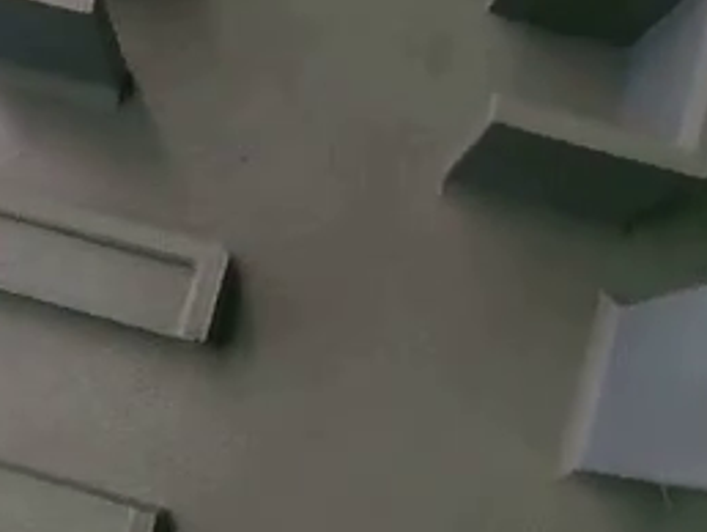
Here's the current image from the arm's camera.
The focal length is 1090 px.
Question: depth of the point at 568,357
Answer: 20.0 cm, roughly.

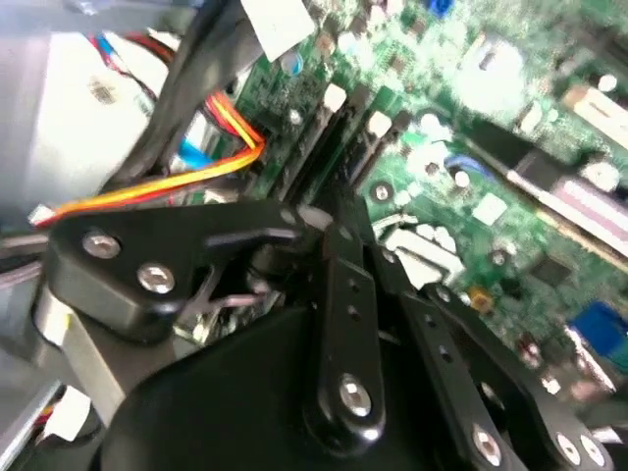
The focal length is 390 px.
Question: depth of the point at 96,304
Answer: 7.0 cm, roughly.

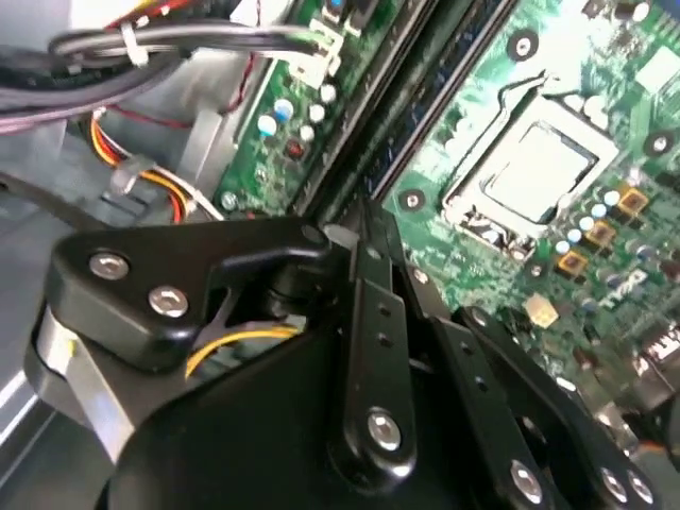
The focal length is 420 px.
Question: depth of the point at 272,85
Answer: 16.8 cm, roughly.

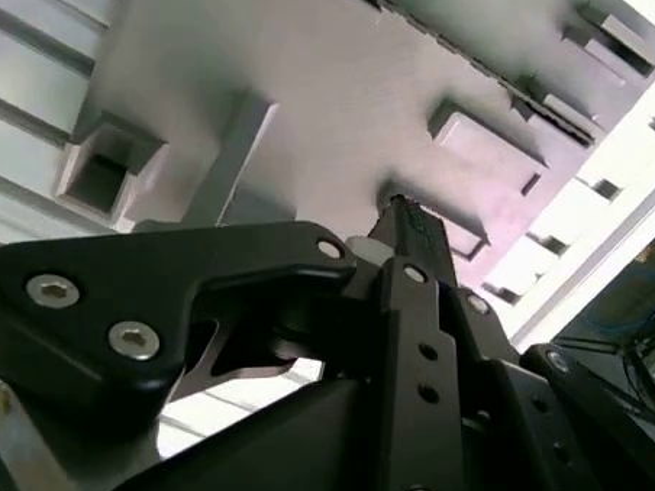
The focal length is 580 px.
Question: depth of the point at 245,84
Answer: 26.2 cm, roughly.

